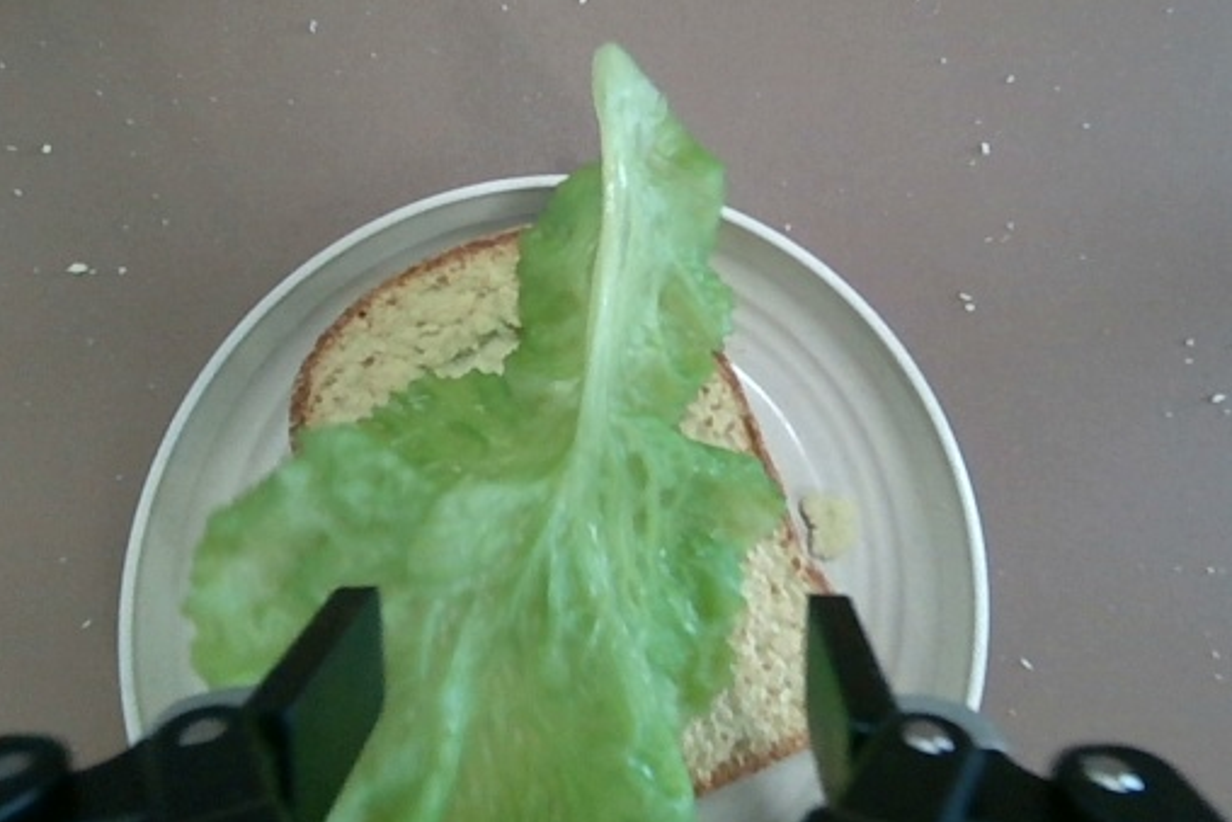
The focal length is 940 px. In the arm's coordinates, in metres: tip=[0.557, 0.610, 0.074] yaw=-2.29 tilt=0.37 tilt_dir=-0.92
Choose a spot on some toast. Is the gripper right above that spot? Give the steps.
Toast: pixel (428, 340)
Spot straight below the gripper: (599, 631)
Gap right in the picture: about -0.040 m
Gap up in the picture: about 0.063 m
Picture right, in the arm's axes = (cos(yaw), sin(yaw)) = (cos(-2.29), sin(-2.29)) = (-0.659, -0.752)
Picture up, in the arm's axes = (-sin(yaw), cos(yaw)) = (0.752, -0.659)
Move = gap right * picture right + gap up * picture up = -0.040 * (-0.659, -0.752) + 0.063 * (0.752, -0.659) = (0.074, -0.011) m
Target = tip + move = (0.557, 0.610) + (0.074, -0.011) = (0.631, 0.599) m
Distance to move = sqrt(0.074^2 + (-0.011)^2) = 0.075 m
Lined up (within 0.02 m)? 0.075 >= 0.02, so no
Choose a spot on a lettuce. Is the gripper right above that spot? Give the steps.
Lettuce: pixel (537, 556)
Spot straight below the gripper: (599, 631)
Gap right in the picture: about -0.010 m
Gap up in the picture: about 0.013 m
Picture right, in the arm's axes = (cos(yaw), sin(yaw)) = (cos(-2.29), sin(-2.29)) = (-0.659, -0.752)
Picture up, in the arm's axes = (-sin(yaw), cos(yaw)) = (0.752, -0.659)
Move = gap right * picture right + gap up * picture up = -0.010 * (-0.659, -0.752) + 0.013 * (0.752, -0.659) = (0.016, -0.001) m
Target = tip + move = (0.557, 0.610) + (0.016, -0.001) = (0.573, 0.609) m
Distance to move = sqrt(0.016^2 + (-0.001)^2) = 0.016 m
Lined up (within 0.02 m)? 0.016 < 0.02, so yes
